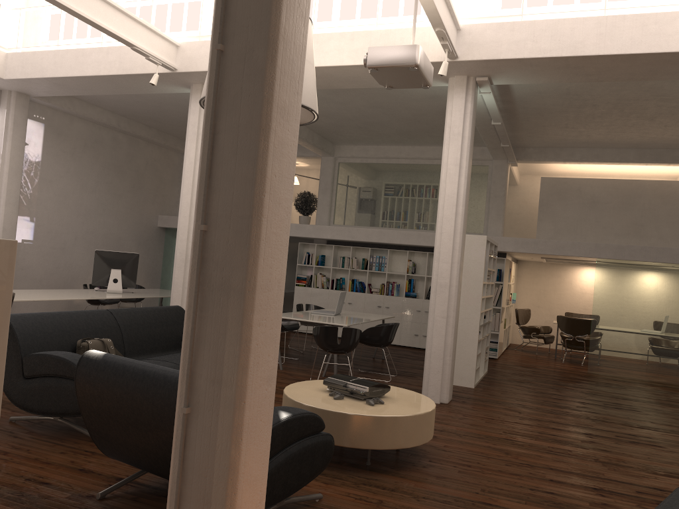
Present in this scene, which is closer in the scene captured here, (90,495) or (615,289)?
(90,495)

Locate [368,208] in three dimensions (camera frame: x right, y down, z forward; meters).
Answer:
(0.80, -1.28, 16.35)

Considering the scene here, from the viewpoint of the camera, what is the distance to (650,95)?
33.1ft

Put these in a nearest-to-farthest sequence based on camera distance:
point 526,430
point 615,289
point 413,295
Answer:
point 526,430 → point 615,289 → point 413,295

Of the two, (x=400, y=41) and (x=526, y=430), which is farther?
(x=400, y=41)

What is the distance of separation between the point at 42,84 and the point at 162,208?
6.41 meters

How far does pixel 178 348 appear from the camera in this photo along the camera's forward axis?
8.36m

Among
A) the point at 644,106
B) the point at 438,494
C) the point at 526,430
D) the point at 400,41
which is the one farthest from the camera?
the point at 644,106

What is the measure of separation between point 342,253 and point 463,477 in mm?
10850

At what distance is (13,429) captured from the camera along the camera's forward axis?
19.4 feet

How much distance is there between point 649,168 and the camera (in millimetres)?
15913

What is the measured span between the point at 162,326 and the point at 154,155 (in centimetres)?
1024

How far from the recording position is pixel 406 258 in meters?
15.6

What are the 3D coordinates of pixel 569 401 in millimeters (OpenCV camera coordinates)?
(3878, 2483, 9895)

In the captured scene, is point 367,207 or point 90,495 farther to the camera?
point 367,207

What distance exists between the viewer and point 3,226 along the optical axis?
12344mm

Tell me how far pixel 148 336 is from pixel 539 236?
1069 centimetres

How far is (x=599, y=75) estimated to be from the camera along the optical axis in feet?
27.8

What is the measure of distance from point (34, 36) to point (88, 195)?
3913mm

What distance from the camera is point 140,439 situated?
4072 mm

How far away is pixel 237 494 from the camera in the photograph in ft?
9.79

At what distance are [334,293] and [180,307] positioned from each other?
7.40 metres

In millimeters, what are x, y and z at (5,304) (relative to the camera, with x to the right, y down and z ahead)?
(-1491, 224, 2627)
